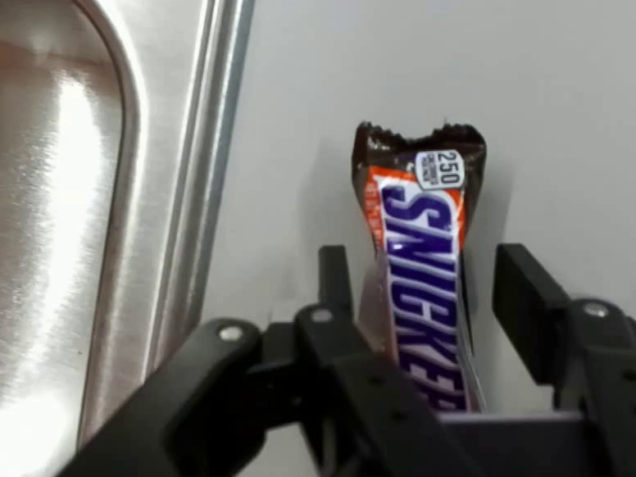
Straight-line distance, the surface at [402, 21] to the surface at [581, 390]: one hundred thirty-three millimetres.
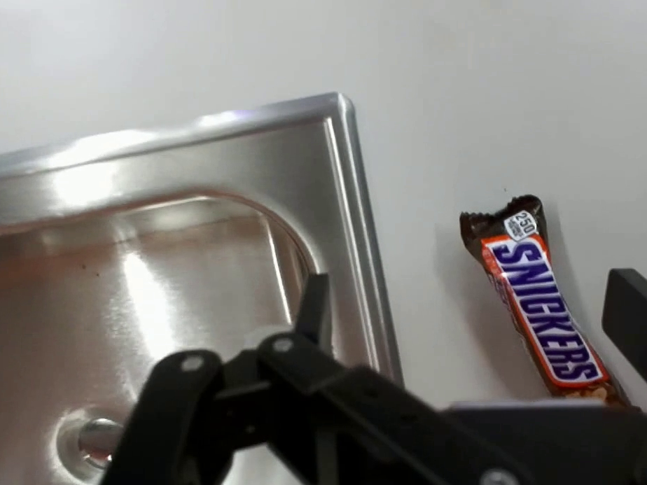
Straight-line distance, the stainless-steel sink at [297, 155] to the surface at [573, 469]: one hundred seventy-eight millimetres.
